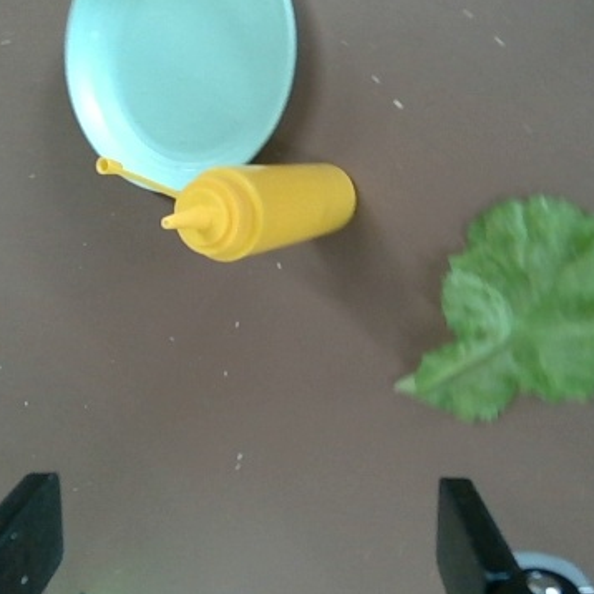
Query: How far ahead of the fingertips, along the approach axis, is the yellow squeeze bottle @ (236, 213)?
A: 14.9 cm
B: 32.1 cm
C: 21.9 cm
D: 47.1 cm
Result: A
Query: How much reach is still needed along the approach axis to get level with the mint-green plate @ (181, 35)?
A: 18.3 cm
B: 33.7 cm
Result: B
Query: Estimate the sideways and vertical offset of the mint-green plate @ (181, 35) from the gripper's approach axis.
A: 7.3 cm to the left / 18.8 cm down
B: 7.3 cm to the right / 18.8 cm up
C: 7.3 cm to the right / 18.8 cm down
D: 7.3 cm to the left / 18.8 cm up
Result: D
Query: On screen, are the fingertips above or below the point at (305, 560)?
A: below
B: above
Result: B
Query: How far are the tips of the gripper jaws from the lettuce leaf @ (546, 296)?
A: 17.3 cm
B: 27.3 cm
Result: B
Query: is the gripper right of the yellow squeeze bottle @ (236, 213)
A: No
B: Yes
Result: B
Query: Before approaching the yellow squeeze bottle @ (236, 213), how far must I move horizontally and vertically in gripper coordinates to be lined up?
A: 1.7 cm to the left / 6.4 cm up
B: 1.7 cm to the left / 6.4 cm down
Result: A
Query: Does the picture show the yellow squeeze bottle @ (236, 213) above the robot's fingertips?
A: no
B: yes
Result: B
